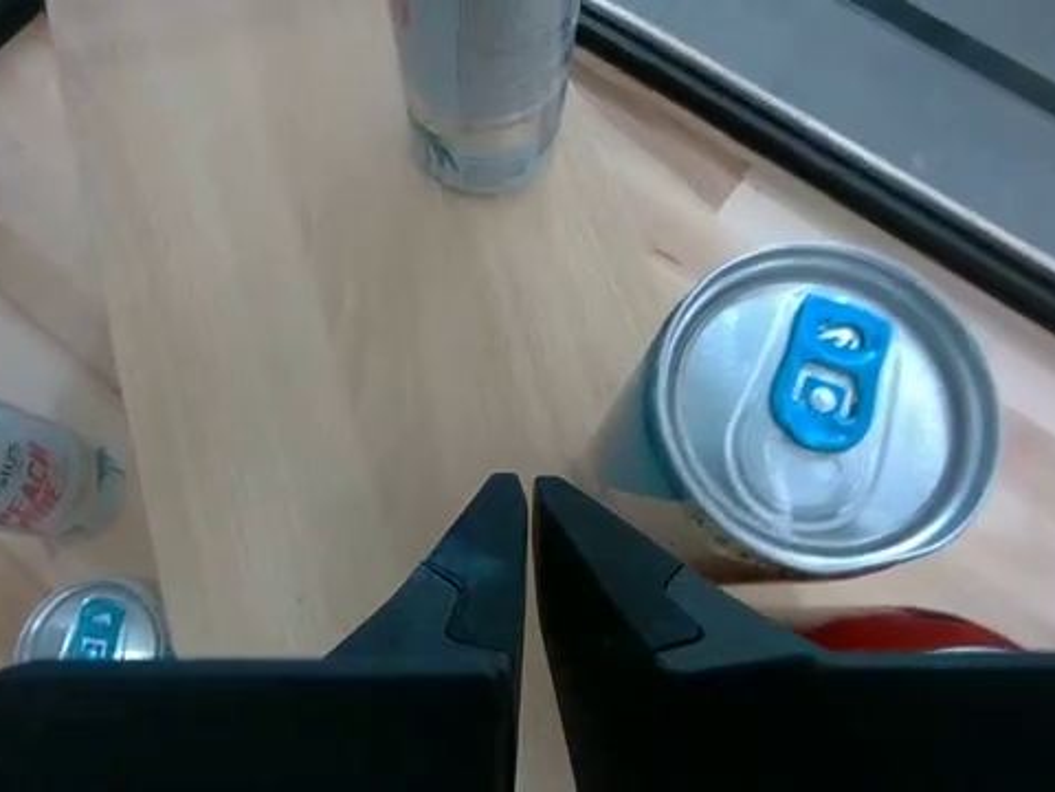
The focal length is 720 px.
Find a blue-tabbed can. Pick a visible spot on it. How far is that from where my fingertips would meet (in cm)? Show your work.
Where the fingertips would meet: pixel (542, 511), depth ~ 10.9 cm
Blue-tabbed can: pixel (807, 430), depth ~ 10.6 cm
Ahead = object depth - fingertip depth = 10.6 - 10.9 = -0.3 cm
Right of the fingertips ~ 3.9 cm
Down from the fingertips ~ -1.2 cm
Distance = sqrt(ahead**2 + right**2 + down**2) = sqrt((-0.3)**2 + 3.9**2 + (-1.2)**2) = 4.1 cm
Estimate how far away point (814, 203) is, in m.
0.425
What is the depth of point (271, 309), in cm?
26.1
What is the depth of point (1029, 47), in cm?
143.2
